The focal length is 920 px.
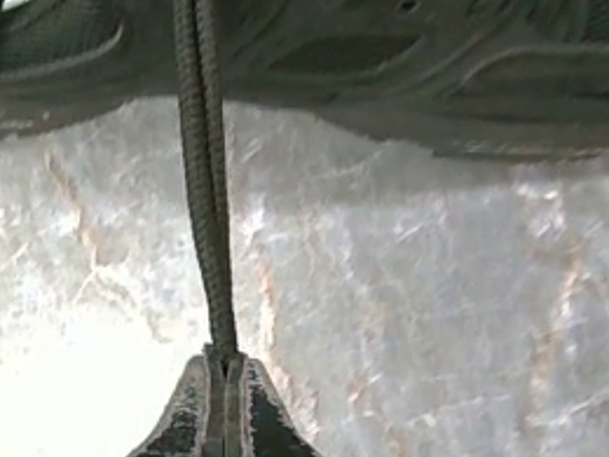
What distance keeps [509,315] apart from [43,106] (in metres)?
0.142

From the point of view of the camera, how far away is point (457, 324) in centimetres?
26.7

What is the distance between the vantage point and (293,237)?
26.9 centimetres

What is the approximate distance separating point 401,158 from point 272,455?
175 millimetres

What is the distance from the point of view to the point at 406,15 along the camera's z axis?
0.178m

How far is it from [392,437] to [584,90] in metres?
0.114

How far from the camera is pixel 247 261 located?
0.885 feet

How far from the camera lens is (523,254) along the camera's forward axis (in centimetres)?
26.6

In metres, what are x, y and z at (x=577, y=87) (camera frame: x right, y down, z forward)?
(0.061, -0.031, 0.210)

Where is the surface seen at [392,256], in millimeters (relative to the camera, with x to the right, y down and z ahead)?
(25, 8, 268)

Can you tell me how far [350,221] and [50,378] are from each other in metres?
0.102

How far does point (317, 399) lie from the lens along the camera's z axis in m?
0.269

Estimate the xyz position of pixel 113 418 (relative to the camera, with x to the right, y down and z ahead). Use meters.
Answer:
(-0.058, 0.057, 0.272)

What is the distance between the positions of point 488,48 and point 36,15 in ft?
0.299

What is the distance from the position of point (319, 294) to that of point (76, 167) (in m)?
0.082

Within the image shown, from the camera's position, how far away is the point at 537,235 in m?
0.266

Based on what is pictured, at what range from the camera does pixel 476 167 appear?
267 millimetres

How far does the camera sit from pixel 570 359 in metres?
0.266
